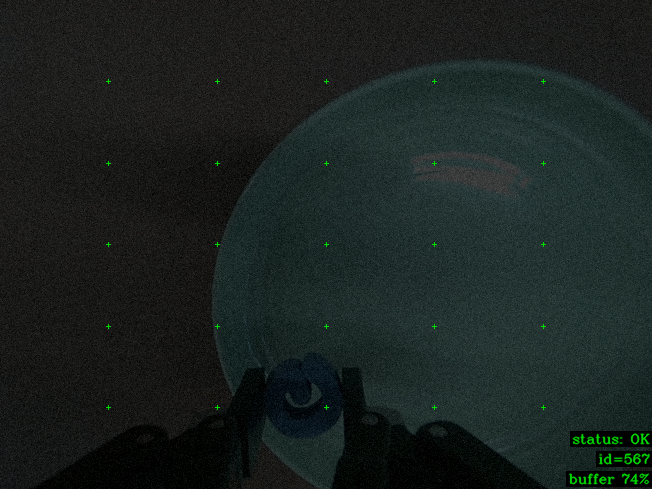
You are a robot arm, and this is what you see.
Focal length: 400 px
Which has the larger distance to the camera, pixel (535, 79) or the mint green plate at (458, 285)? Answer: The mint green plate at (458, 285).
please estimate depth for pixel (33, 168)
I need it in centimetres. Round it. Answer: About 18 cm.
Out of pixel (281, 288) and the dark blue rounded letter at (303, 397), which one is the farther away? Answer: Pixel (281, 288).
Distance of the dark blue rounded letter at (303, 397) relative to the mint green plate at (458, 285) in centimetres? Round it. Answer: About 8 cm.
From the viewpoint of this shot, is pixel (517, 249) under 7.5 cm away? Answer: No.
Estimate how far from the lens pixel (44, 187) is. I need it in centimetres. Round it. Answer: About 18 cm.
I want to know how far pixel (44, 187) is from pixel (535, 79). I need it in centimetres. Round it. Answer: About 21 cm.
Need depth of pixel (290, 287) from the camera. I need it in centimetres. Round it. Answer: About 18 cm.
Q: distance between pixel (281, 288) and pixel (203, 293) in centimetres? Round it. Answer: About 4 cm.
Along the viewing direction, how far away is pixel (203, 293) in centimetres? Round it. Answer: About 19 cm.
